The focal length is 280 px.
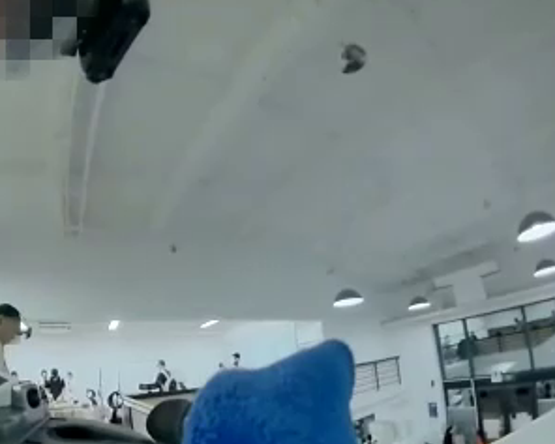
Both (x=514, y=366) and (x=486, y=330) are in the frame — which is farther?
(x=486, y=330)

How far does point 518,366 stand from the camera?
4.255 metres

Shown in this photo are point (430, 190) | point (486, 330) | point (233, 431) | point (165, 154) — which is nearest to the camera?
point (233, 431)

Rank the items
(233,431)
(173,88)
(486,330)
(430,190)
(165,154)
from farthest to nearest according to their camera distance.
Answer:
(486,330), (430,190), (165,154), (173,88), (233,431)

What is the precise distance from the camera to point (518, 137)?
2845 mm

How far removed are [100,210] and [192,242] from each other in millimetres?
1410

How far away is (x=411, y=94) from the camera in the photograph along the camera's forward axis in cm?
265.9

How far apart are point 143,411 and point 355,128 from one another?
3.343m

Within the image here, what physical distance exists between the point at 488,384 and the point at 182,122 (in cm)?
733.6

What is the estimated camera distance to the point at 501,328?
483.9cm

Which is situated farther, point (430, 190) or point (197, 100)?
point (430, 190)

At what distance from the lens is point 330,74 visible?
99.80 inches

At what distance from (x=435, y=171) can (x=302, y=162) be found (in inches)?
66.73

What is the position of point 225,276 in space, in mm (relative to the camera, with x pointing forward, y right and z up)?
(4477, -836, -851)

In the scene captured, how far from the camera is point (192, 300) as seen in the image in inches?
164.96

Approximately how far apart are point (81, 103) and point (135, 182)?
4.322 feet

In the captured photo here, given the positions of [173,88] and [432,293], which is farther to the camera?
[432,293]

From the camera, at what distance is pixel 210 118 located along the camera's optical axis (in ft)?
9.335

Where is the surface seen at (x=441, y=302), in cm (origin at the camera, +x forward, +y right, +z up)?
(552.4, 363.3, -159.4)

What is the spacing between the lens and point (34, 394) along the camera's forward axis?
0.163 m

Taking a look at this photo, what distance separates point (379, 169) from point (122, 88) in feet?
9.357

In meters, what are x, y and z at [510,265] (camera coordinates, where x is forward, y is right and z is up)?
(4.504, 4.451, -0.539)

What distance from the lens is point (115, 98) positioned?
7.979 ft
